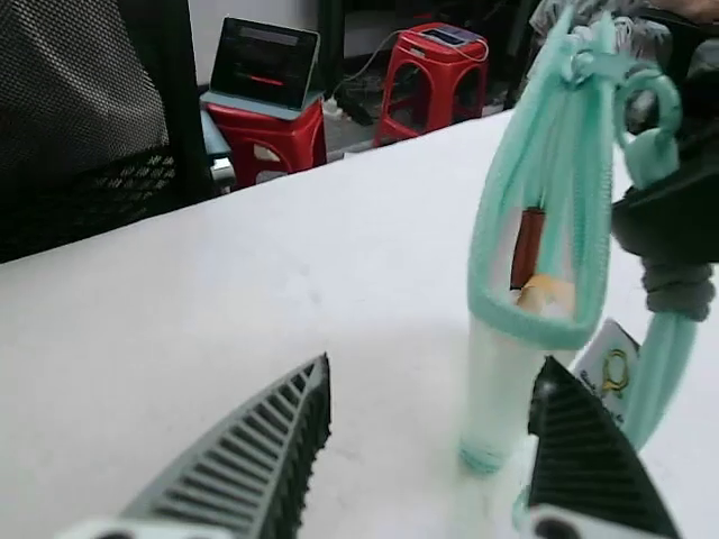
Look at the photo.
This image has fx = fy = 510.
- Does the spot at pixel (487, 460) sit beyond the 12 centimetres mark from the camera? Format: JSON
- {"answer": true}
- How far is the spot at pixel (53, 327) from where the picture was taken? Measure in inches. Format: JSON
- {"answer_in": 13.2}
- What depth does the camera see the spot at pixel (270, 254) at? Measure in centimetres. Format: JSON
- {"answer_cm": 39.8}
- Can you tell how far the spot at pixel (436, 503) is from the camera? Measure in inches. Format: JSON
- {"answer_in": 10.5}
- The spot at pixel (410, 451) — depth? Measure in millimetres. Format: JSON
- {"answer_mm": 287}
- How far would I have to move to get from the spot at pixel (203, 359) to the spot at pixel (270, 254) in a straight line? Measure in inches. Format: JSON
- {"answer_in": 4.2}
